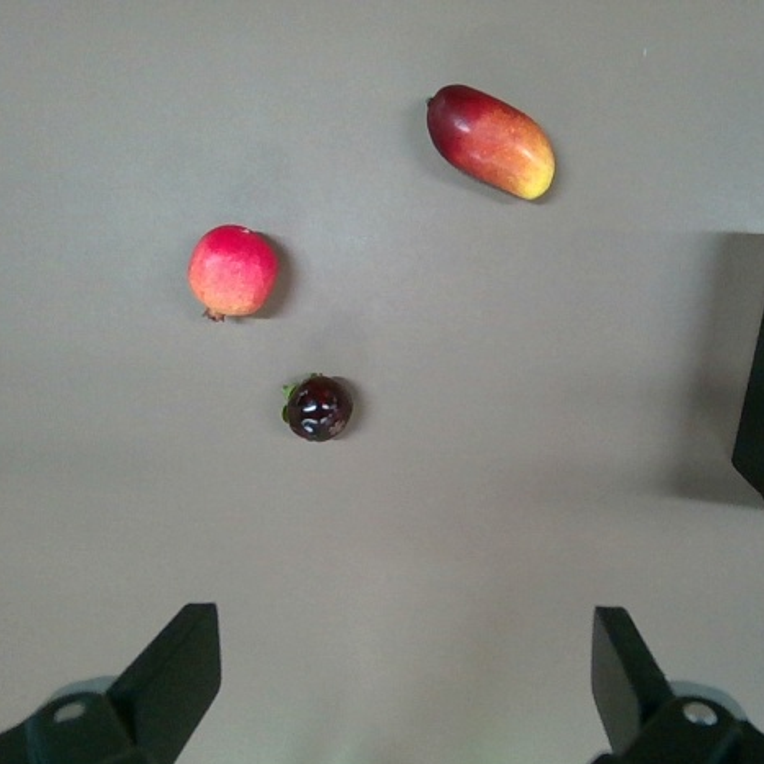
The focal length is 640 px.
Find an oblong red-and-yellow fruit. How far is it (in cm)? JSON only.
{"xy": [485, 138], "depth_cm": 51.7}
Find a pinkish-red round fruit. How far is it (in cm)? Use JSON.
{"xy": [231, 274], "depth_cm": 53.6}
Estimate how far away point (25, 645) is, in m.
0.679
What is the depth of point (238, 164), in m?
0.585
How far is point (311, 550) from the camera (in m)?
0.644
